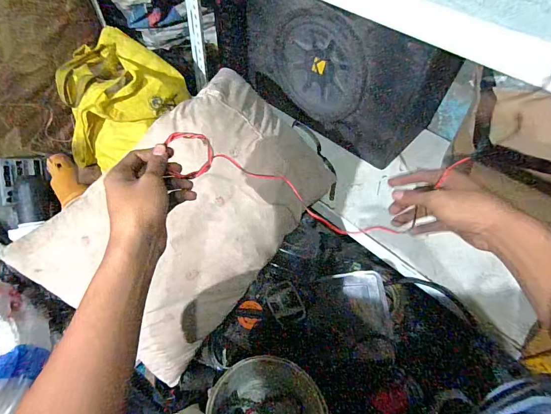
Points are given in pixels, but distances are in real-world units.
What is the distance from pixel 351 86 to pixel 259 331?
1.899 feet

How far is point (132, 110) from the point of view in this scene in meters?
0.622

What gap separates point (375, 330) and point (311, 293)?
0.477 feet

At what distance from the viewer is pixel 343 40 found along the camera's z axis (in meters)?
0.712

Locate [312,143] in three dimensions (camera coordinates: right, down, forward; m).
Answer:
(0.095, -0.168, 0.890)

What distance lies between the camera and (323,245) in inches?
30.74

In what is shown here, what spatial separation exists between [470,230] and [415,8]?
0.902 ft

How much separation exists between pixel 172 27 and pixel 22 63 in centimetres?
39.1

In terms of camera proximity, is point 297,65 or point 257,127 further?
point 297,65

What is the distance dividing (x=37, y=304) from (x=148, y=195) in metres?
0.506

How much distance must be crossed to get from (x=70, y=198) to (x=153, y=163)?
0.427 metres

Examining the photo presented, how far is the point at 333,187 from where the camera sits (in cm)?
81.1

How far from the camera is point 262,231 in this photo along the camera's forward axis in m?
0.616

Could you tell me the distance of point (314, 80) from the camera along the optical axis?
0.824 meters

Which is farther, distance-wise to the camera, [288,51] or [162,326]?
[288,51]

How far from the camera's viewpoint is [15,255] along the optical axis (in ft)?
1.765

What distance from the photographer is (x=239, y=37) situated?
33.14 inches

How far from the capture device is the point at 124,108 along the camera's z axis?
60.9cm

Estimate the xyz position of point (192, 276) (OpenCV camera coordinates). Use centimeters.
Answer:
(-15.3, 12.8, 59.5)

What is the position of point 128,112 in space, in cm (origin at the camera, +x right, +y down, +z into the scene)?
(-28.5, -18.2, 61.7)

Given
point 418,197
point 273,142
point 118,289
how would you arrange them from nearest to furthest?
point 118,289
point 418,197
point 273,142

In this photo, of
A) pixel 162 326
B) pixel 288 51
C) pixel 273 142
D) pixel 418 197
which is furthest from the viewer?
pixel 288 51

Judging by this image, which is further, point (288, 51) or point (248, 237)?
point (288, 51)
